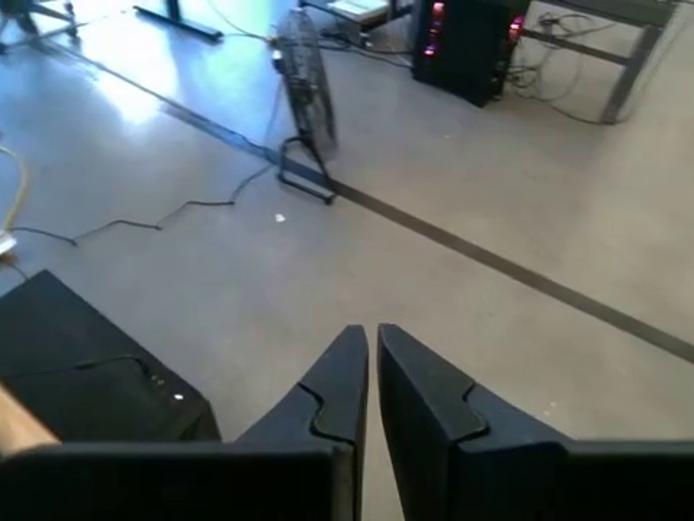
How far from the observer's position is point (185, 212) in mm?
1734

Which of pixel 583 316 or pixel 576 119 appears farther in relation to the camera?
pixel 576 119

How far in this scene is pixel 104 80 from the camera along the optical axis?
235.7 centimetres

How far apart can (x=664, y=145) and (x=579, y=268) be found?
1.132 meters

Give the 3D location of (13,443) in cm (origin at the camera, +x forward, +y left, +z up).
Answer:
(32.3, 23.8, -13.1)

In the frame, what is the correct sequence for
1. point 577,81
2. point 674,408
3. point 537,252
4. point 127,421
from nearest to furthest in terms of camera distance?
point 127,421 < point 674,408 < point 537,252 < point 577,81

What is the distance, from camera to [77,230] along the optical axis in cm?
162.3

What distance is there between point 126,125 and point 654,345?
2.245 meters

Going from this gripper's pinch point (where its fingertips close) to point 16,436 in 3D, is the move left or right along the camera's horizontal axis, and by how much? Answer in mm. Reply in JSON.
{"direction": "left", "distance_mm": 246}

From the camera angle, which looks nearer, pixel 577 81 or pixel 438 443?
pixel 438 443

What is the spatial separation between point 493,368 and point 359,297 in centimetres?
45.9

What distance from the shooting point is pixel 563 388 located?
4.445 ft

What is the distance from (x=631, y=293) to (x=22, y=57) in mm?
3124

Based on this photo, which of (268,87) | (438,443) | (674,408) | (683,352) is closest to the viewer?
(438,443)

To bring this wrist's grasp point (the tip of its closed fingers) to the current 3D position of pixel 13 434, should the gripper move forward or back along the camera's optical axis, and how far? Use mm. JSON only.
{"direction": "forward", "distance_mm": 217}

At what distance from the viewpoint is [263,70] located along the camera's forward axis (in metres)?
2.530

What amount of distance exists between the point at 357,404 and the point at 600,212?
2.140 m

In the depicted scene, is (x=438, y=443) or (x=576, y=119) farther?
(x=576, y=119)

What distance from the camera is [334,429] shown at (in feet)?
0.197

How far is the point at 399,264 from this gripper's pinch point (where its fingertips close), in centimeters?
153.6

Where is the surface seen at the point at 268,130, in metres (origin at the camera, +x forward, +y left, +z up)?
(2.132, 0.363, 0.593)

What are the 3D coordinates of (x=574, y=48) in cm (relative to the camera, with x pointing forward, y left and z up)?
(241.2, -116.6, 108.7)

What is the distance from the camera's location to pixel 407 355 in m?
0.086

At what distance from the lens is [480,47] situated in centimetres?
228.4

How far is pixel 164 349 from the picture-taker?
133.8cm

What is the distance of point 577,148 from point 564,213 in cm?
52.9

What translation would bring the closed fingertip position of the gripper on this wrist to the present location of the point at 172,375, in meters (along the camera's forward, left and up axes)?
(0.634, 0.289, -0.167)
